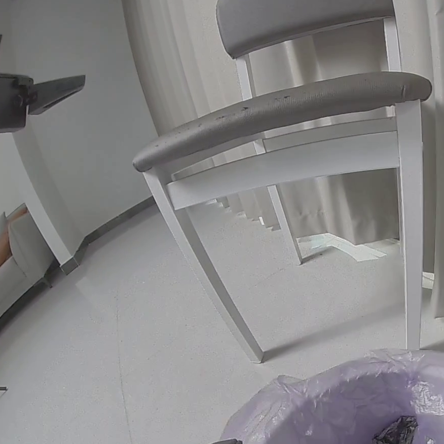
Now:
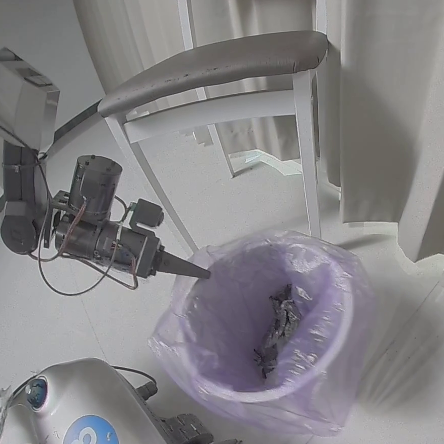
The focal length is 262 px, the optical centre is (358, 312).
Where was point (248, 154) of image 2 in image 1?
[318, 239]
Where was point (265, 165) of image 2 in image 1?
[336, 250]
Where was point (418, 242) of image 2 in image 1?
out of view
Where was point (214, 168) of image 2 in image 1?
[279, 253]
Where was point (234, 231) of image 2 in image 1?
[302, 327]
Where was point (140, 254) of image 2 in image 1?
moved
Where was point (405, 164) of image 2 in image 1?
out of view
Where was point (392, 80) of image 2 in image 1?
out of view
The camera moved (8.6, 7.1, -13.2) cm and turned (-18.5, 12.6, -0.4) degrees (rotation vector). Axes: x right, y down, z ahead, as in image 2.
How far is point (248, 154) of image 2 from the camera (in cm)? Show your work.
In image 1: (318, 239)
Lens distortion: too large to triangulate
Depth ≈ 84.7 cm
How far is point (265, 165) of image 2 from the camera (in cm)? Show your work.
In image 1: (336, 250)
Lens distortion: too large to triangulate
Depth ≈ 83.0 cm
